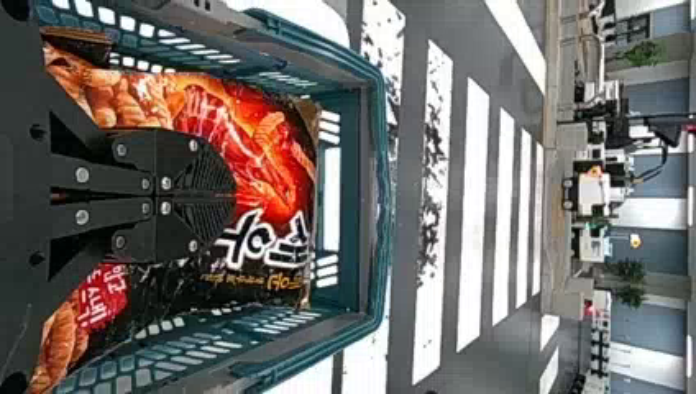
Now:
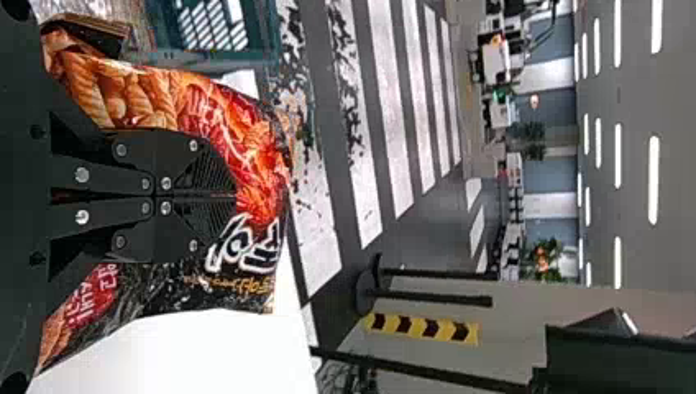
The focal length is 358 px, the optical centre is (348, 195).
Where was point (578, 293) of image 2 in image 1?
out of view
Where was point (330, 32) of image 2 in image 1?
[424, 147]
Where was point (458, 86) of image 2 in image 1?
[547, 211]
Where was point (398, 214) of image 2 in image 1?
[460, 346]
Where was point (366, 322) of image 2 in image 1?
out of view
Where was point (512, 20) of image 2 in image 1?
[615, 152]
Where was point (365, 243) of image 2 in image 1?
[417, 378]
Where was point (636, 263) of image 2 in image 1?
out of view
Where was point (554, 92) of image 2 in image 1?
[659, 232]
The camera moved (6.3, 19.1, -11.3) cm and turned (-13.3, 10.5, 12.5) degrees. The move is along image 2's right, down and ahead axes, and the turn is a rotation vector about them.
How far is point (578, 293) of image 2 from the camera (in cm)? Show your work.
Same point in image 1: out of view, so can't triangulate
Depth by eye ~ 250.7 cm
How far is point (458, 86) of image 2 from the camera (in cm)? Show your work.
Same point in image 1: (547, 211)
Lens distortion: small
Corrected for the turn = (547, 211) rotated by (13.3, -10.5, -12.5) degrees = (463, 95)
Disparity in y = 95 - 86 = 9 px, too small to triangulate
Depth by eye ~ 609.5 cm
